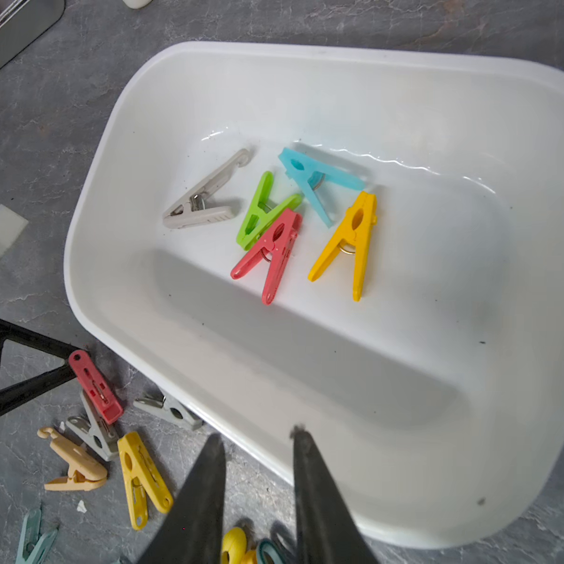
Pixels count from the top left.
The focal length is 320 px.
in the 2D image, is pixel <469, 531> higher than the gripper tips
No
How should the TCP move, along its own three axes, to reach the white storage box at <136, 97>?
Left by 0.073 metres, up by 0.091 metres, forward by 0.159 metres
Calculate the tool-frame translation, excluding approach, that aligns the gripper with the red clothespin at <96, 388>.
Left by 0.119 metres, down by 0.093 metres
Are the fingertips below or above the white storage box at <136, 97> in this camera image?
Below
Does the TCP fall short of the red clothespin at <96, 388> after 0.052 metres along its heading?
Yes
